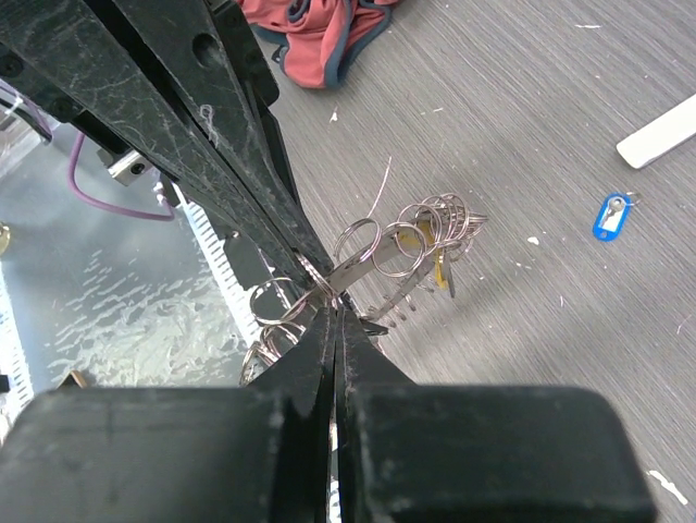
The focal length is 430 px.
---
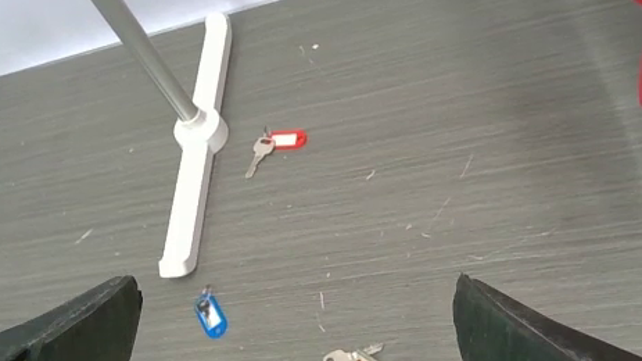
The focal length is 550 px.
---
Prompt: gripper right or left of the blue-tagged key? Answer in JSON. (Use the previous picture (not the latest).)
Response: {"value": "left"}

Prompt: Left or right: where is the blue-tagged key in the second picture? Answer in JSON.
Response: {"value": "left"}

